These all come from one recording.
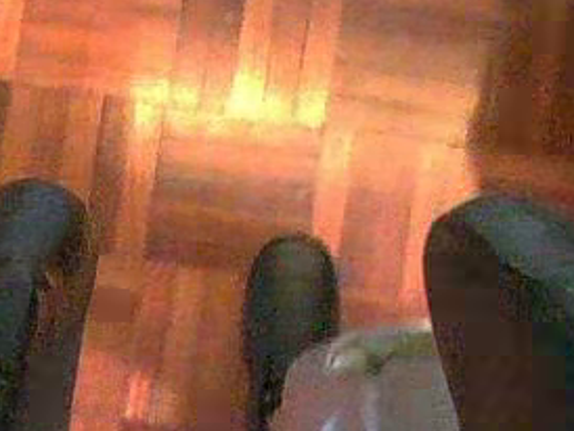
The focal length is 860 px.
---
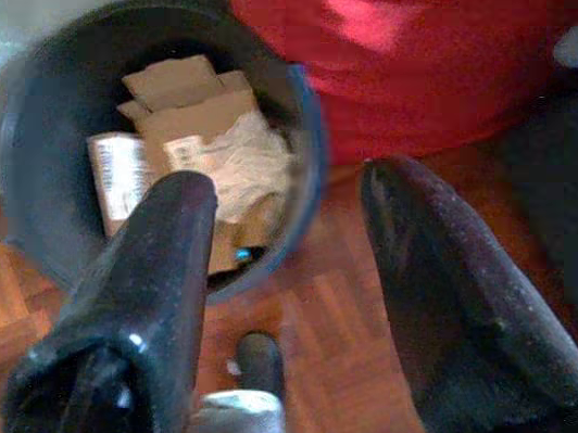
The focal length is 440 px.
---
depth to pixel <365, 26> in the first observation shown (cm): 67.2
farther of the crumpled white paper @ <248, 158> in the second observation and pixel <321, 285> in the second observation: pixel <321, 285> in the second observation
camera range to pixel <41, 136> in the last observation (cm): 45.2
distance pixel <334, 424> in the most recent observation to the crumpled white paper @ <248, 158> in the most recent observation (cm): 40.8
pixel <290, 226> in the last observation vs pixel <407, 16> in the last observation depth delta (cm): 11.8
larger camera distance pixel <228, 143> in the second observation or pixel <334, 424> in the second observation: pixel <334, 424> in the second observation
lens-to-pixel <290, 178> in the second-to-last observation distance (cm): 67.4
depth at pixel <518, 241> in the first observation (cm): 8.9
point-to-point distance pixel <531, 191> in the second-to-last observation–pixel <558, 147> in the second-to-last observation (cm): 4.0
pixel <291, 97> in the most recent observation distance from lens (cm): 42.3
